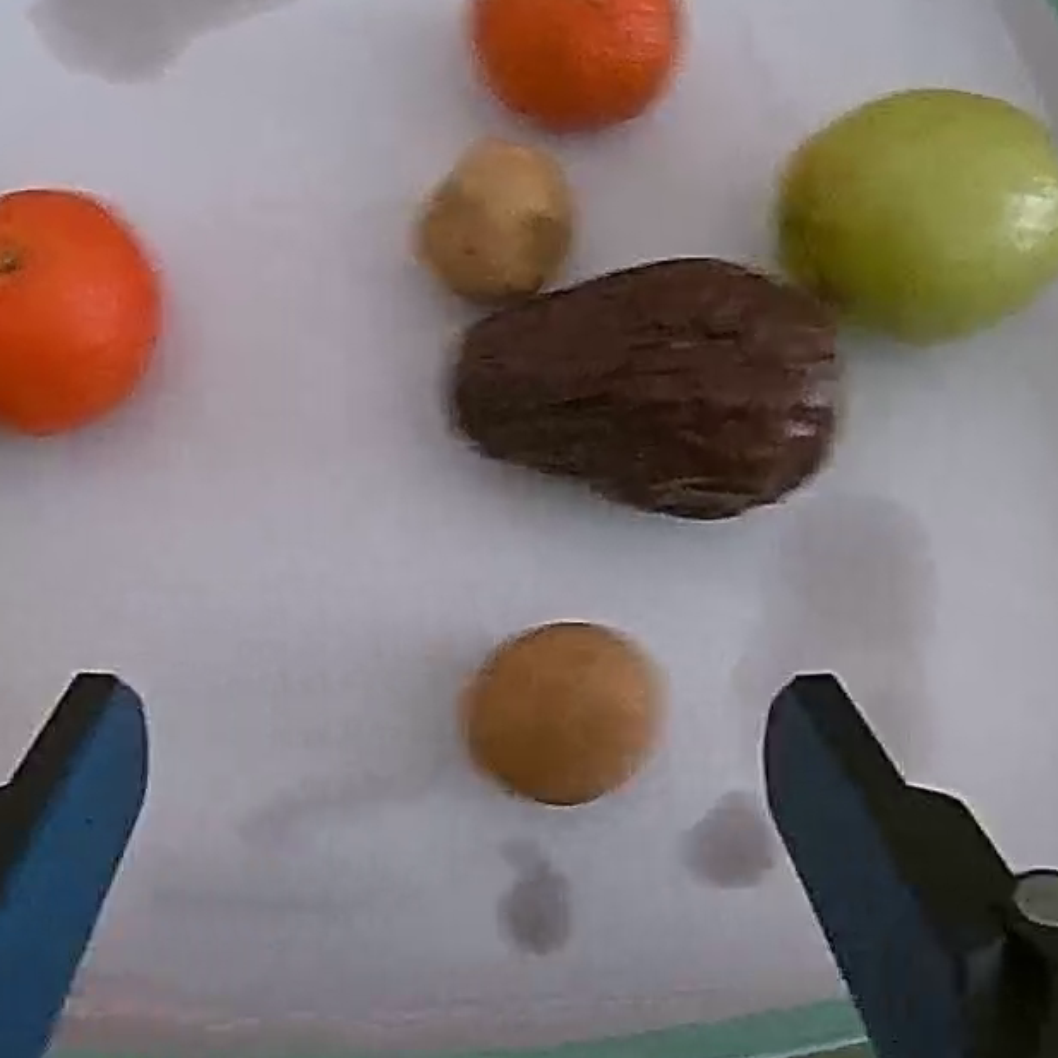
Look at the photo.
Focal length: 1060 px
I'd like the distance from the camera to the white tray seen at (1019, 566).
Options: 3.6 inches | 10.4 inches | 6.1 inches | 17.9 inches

6.1 inches

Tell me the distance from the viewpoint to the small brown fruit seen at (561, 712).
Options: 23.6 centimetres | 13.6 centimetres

13.6 centimetres

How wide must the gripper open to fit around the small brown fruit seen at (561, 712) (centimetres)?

2.6 centimetres

